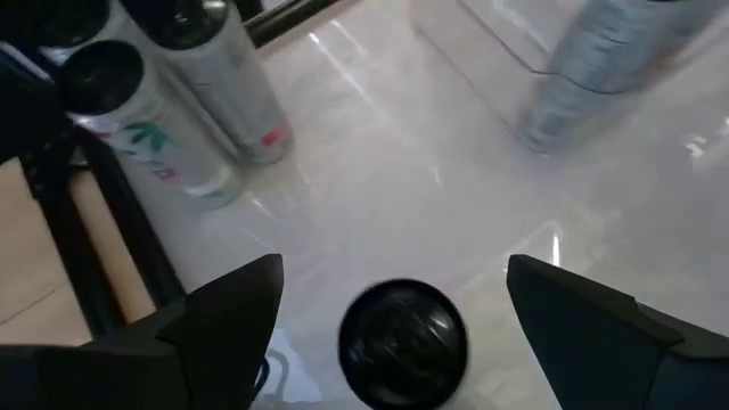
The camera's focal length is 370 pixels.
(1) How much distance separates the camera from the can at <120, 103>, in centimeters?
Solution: 20 centimeters
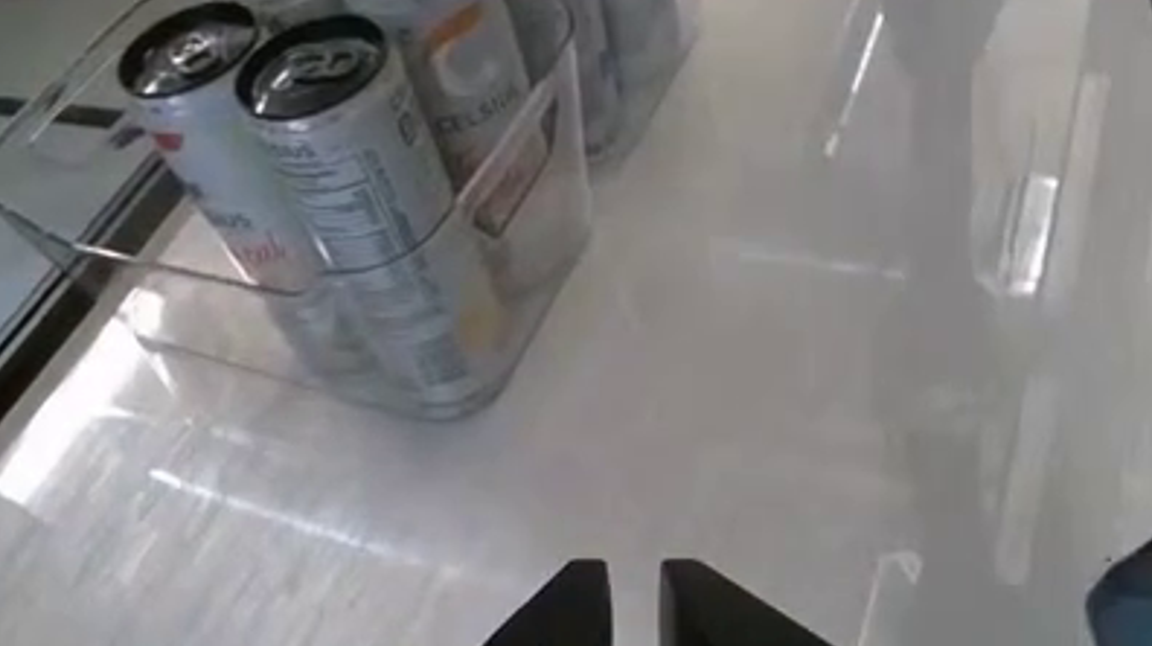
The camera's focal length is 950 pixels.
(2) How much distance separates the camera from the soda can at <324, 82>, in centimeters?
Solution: 30 centimeters
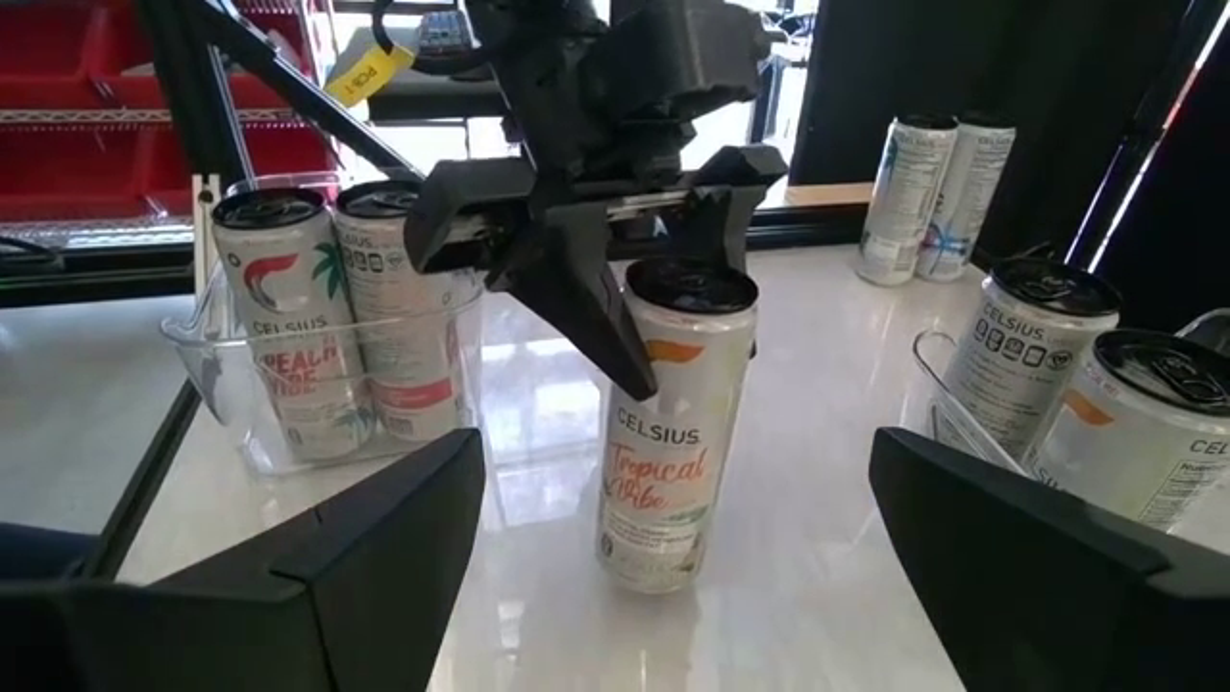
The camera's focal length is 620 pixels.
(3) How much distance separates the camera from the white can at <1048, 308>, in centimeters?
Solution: 28 centimeters
